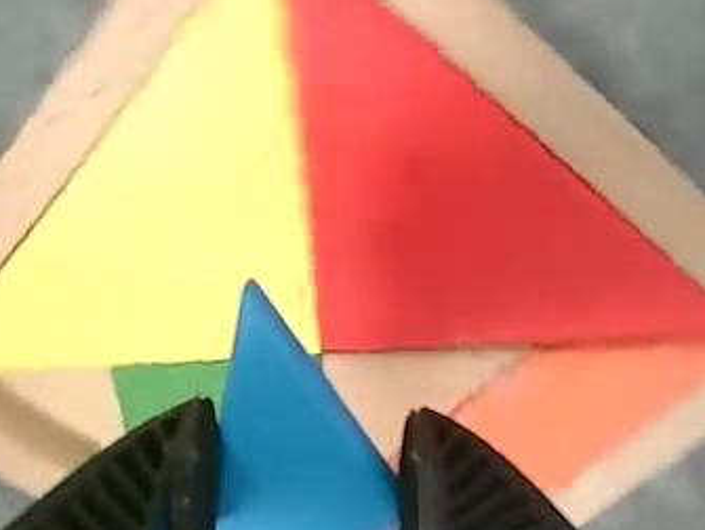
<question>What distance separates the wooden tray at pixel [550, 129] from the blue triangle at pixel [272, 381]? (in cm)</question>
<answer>roughly 6.1 cm</answer>
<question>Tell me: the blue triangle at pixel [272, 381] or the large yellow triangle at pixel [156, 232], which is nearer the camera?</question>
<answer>The blue triangle, by the look of it.</answer>
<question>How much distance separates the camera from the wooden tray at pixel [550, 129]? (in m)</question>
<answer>That's 0.148 m.</answer>
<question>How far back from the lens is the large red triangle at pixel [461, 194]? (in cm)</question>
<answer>15.4 cm or so.</answer>
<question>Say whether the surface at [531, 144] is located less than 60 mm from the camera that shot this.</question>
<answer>nope</answer>
